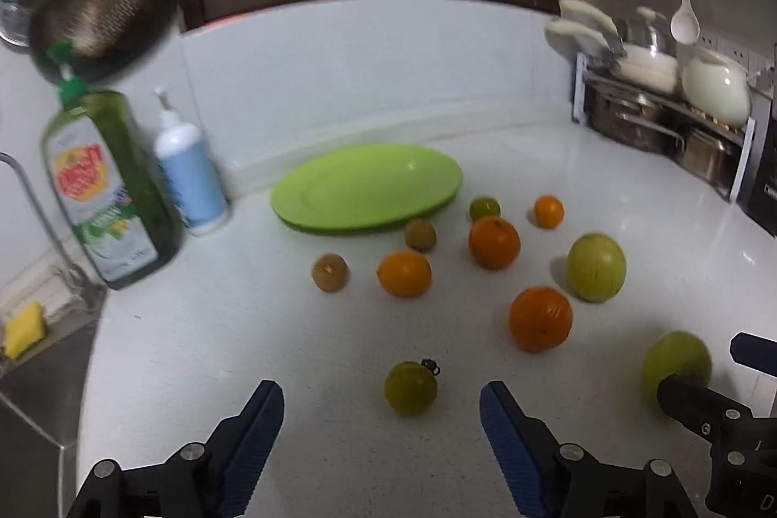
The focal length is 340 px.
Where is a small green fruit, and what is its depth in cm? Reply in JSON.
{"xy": [410, 387], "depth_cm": 16.6}
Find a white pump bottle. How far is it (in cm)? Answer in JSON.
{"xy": [189, 173], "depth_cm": 30.3}
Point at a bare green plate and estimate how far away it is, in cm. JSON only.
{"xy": [366, 184], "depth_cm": 38.2}
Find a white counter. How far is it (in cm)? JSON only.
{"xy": [386, 501], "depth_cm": 14.3}
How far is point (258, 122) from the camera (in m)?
0.385
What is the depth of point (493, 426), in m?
0.099
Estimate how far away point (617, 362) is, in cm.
17.9
